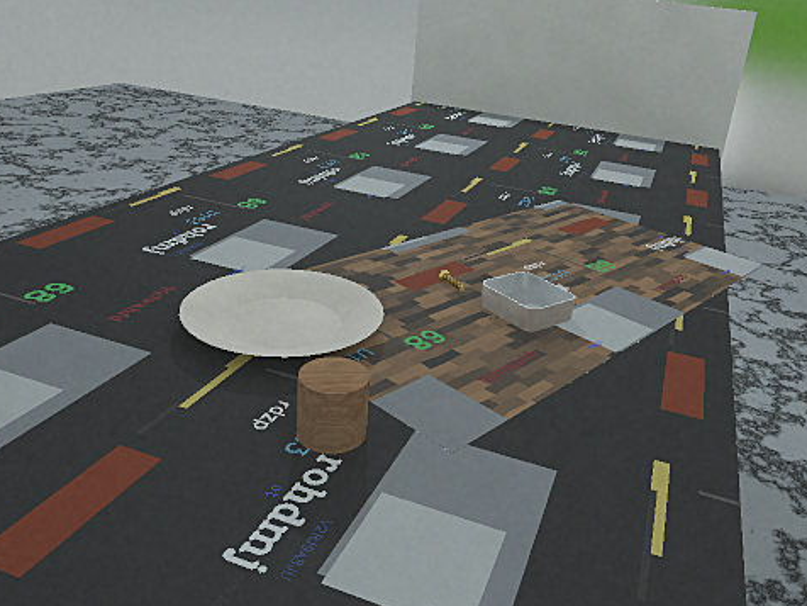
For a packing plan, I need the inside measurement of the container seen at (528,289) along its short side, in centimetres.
About 7.3 cm.
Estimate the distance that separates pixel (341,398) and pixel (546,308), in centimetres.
About 31.1 cm.
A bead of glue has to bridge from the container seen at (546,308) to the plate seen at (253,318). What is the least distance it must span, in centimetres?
About 12.5 cm.
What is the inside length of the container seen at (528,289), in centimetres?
About 8.2 cm.
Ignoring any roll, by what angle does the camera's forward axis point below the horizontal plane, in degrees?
About 25°.
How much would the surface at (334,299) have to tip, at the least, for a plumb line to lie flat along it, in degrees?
About 69°.
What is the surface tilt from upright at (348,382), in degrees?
About 89°.
